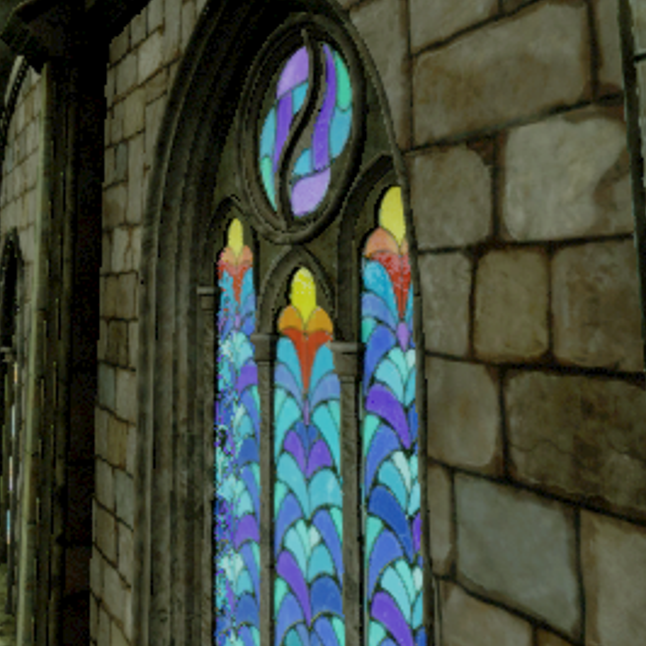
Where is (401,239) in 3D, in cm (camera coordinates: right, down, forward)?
(290, -333, 2948)

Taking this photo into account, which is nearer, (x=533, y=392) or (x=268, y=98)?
(x=533, y=392)

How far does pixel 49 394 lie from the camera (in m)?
6.46

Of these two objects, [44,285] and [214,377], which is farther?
[44,285]

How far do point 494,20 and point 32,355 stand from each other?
5.19 metres

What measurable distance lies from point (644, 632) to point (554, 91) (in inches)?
55.8

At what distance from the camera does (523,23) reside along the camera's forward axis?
7.67 ft

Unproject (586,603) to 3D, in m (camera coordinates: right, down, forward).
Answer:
(0.69, 0.71, 2.33)

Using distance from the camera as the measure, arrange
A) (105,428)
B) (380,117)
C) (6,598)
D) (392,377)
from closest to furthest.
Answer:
(380,117), (105,428), (6,598), (392,377)

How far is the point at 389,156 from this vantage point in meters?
3.59

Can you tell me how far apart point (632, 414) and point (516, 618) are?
793mm

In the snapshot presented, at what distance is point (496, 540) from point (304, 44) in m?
2.83

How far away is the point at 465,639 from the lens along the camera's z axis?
9.05ft

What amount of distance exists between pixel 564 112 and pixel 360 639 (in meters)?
2.79

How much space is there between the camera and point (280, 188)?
4.58 meters

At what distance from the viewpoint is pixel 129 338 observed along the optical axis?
229 inches

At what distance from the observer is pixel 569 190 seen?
2244 millimetres

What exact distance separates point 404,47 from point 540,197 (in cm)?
91

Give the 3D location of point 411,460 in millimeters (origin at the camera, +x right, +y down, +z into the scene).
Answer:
(3040, 4573, 29775)

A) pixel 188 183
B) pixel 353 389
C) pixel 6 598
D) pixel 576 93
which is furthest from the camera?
pixel 6 598

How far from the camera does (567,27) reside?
7.20 feet

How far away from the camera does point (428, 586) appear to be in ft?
9.46

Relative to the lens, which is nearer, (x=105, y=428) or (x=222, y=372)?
(x=222, y=372)
